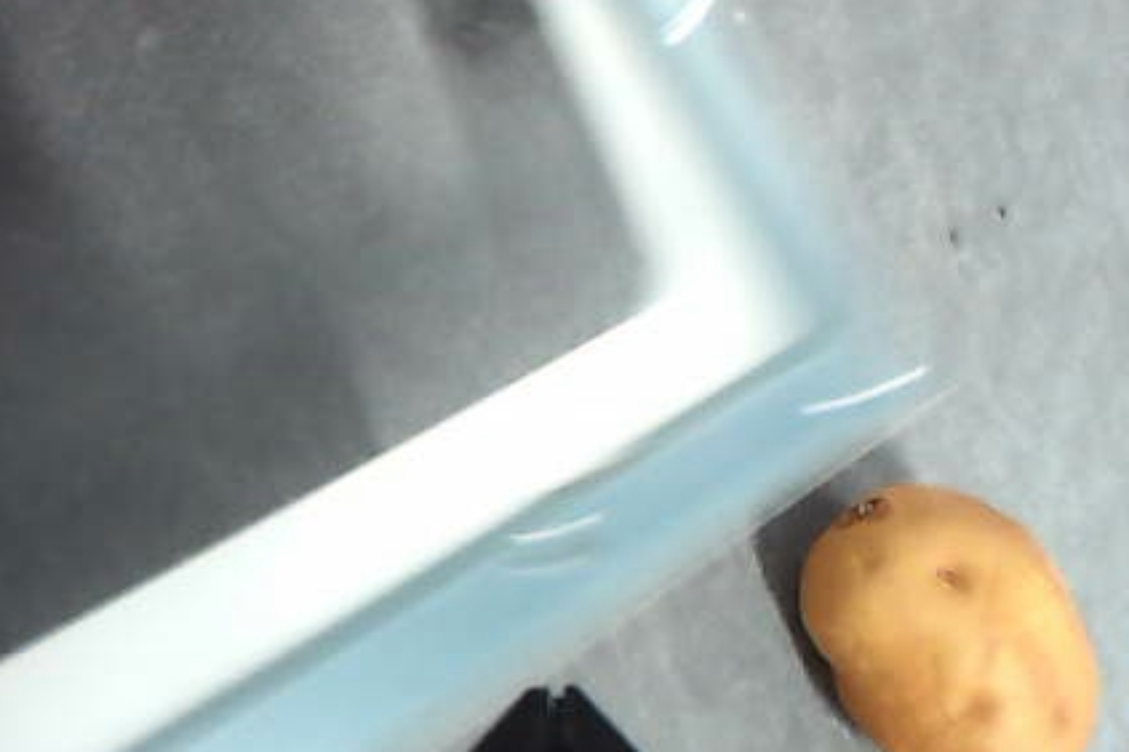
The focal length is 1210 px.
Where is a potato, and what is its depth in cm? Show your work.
Location: (938, 609)
Edge pixels: (854, 721), (1063, 582)
Span in pixels = sqrt((1063 - 854)**2 + (721 - 582)**2) = 251 px
True span ~ 6.3 cm
Depth = focal length * true span / span in pixels = 1210 * 6.3 / 251 = 30.4 cm
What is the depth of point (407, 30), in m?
0.26
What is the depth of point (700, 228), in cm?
31.0
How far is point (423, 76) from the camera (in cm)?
26.5
